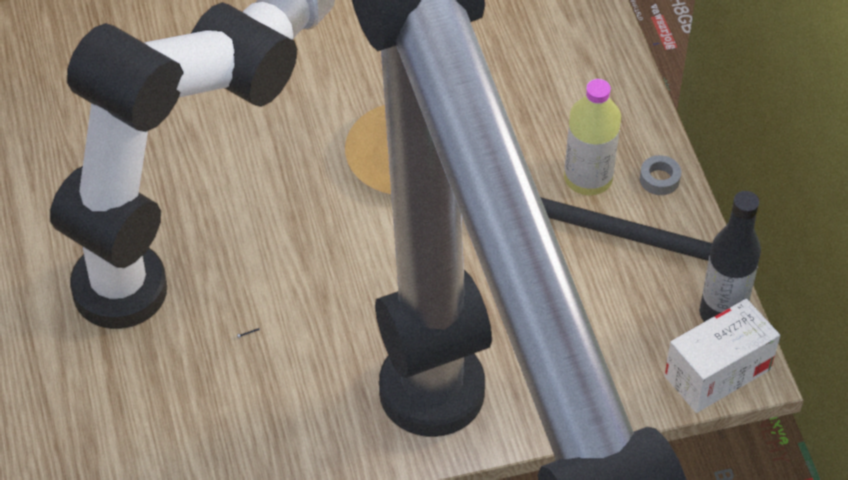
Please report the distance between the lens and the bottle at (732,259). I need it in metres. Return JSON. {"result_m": 2.48}
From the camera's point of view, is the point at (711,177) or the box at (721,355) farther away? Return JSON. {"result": "point at (711,177)"}
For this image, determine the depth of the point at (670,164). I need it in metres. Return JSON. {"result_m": 2.73}
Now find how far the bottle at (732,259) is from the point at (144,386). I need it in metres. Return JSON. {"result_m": 0.74}
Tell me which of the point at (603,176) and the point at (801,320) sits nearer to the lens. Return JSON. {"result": "point at (603,176)"}
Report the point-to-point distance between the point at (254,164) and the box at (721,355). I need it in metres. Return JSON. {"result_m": 0.69}
